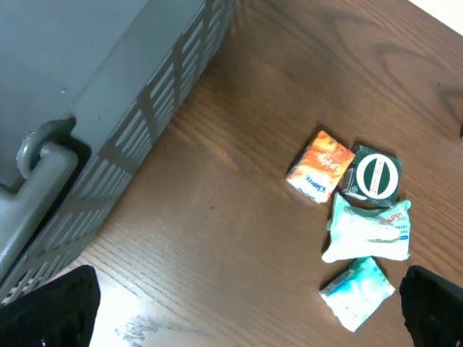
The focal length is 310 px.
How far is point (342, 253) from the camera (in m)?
0.369
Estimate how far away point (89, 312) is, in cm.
9.4
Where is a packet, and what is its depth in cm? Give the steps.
Location: (359, 289)
Edges: (342, 274), (374, 311)
Span in the image = √((374 − 342)² + (311 − 274)²) = 49 px
Physical span ≈ 5.5 cm
Depth = focal length × physical span ÷ span in the image = 310 × 5.5 ÷ 49 = 34.8 cm
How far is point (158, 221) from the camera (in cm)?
36.1
